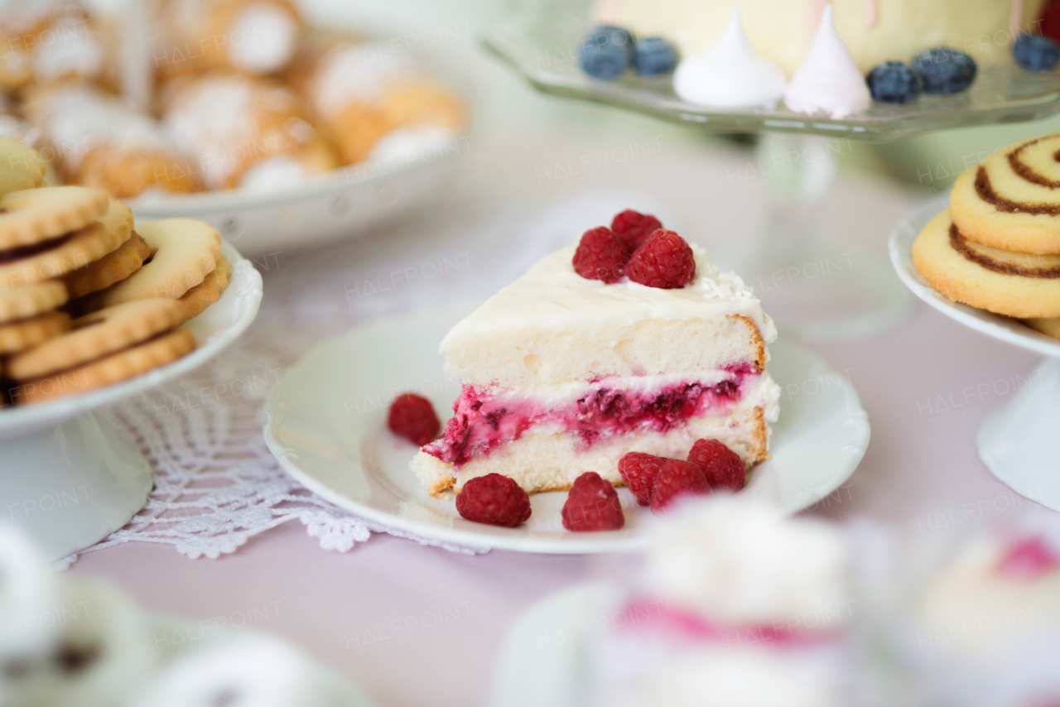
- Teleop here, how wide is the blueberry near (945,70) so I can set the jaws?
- 0.020 m.
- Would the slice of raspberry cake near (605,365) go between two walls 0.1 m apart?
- Yes.
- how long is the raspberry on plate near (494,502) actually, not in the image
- 0.021 m.
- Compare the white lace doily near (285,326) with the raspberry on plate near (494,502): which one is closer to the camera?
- The raspberry on plate.
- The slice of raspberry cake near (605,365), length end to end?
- 0.117 m.
